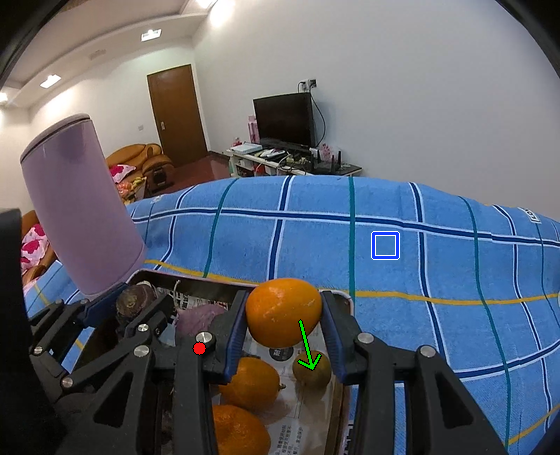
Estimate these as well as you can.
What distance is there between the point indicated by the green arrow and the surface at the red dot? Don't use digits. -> Eight centimetres.
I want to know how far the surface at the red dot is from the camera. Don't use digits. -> Seven centimetres.
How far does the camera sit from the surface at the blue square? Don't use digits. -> Twenty centimetres.
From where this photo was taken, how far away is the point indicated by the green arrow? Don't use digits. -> Twelve centimetres.
